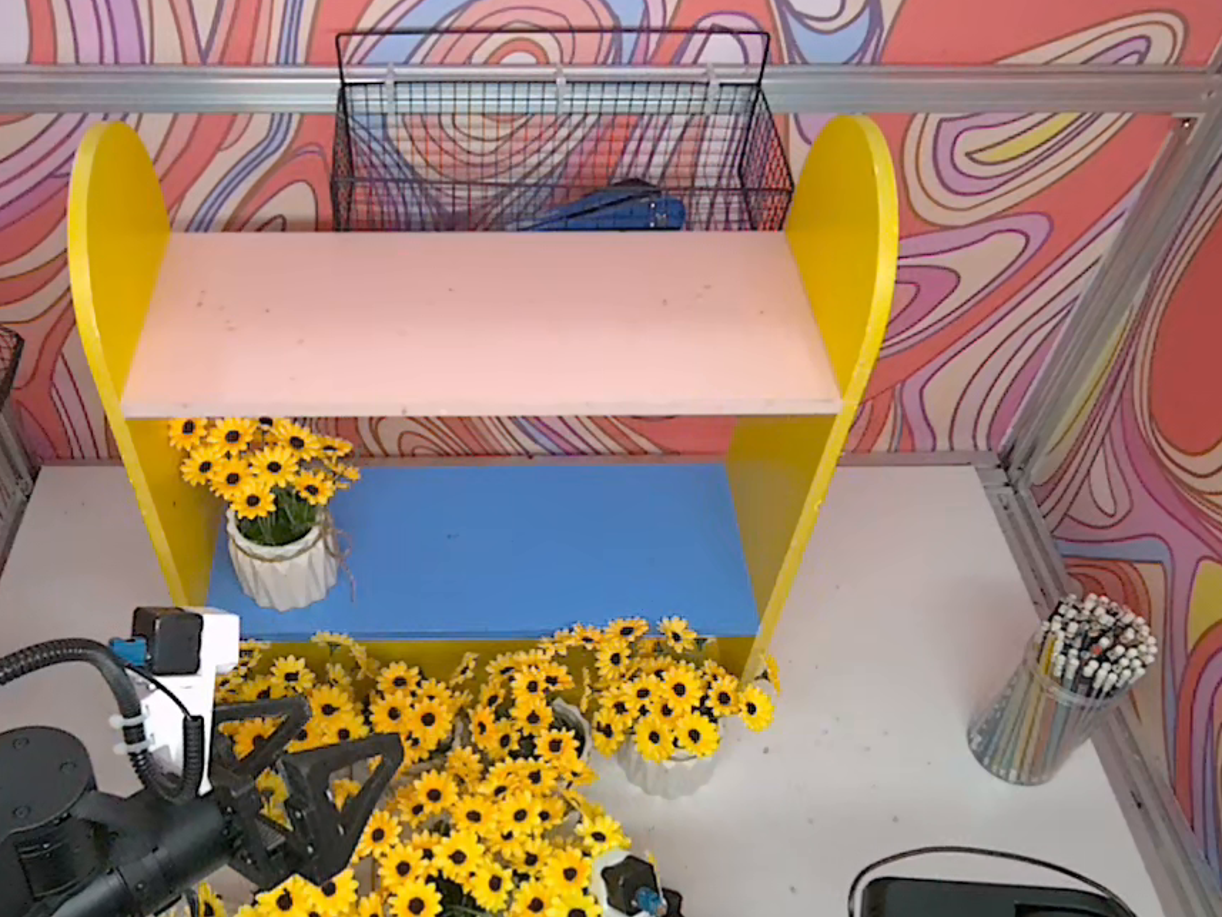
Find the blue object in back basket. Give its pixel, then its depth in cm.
(636, 207), 90.2 cm
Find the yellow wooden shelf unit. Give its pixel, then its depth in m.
(777, 330), 0.744 m
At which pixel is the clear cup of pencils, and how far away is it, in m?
(1082, 659), 0.838 m
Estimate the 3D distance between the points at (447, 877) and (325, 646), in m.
0.243
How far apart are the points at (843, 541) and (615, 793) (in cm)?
41.4
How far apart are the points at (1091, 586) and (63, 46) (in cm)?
115.6
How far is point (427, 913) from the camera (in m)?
0.734
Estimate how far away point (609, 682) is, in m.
0.882
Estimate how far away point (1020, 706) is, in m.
0.915
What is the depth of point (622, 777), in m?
0.966
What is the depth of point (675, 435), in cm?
124.3
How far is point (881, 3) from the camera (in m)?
0.889
